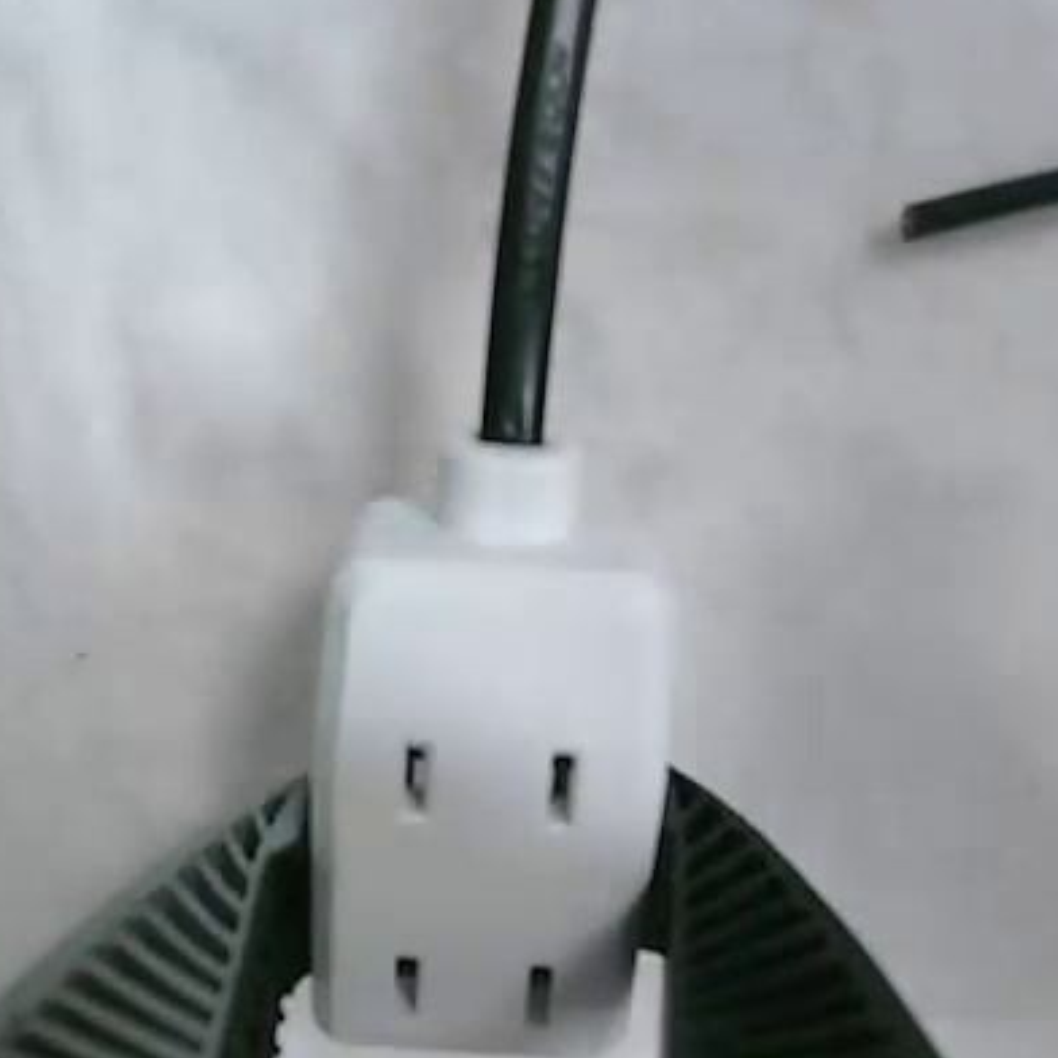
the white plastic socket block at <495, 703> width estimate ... 3 cm
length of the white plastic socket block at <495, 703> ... 5 cm
